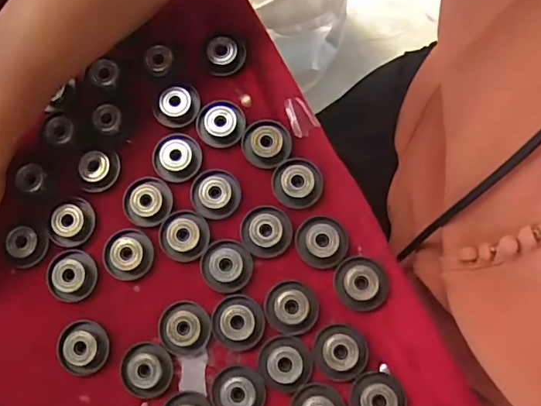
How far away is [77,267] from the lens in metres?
0.33

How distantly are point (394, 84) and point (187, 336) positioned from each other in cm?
31.2

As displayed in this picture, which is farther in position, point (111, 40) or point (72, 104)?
point (72, 104)

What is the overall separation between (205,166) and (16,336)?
16.6 cm

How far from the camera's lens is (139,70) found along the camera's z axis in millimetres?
357

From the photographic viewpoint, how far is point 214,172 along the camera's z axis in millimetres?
346

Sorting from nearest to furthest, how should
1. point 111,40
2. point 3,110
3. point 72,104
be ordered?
point 3,110, point 111,40, point 72,104

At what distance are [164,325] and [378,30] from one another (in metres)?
0.99

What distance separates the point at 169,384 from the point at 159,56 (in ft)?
0.72

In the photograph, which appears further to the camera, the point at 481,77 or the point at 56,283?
the point at 56,283

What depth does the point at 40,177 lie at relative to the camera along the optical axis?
13.42 inches

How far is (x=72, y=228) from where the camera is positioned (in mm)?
332

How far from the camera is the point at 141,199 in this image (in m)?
0.34

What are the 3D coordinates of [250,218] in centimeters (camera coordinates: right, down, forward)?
(-1.4, 1.0, 33.9)

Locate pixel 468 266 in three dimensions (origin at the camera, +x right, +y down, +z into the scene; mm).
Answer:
(122, 39, 335)

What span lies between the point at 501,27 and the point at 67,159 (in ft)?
0.88

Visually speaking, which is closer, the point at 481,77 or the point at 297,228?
the point at 481,77

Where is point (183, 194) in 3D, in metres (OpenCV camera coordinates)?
(-0.059, -0.006, 0.344)

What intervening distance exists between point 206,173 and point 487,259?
0.593ft

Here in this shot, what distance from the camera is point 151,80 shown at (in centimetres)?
35.7

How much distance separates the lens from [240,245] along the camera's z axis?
1.104 ft

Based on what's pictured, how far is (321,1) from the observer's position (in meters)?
0.68

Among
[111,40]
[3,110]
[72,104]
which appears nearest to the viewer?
[3,110]
